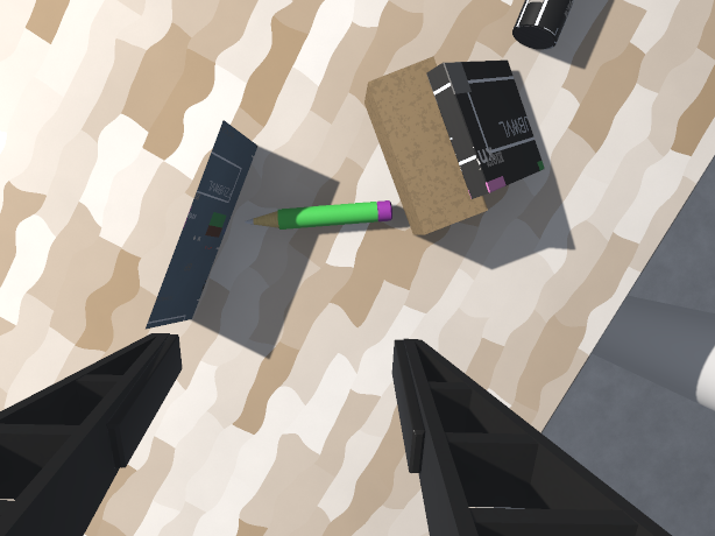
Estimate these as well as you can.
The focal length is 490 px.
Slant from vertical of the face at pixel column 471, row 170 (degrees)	44
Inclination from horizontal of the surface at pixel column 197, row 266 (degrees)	79
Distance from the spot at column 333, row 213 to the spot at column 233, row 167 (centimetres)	6
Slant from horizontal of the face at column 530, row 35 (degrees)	90
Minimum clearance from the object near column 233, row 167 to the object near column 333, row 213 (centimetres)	1
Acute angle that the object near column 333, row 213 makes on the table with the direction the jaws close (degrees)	6
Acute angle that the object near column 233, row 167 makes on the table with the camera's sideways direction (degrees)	68
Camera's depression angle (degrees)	86
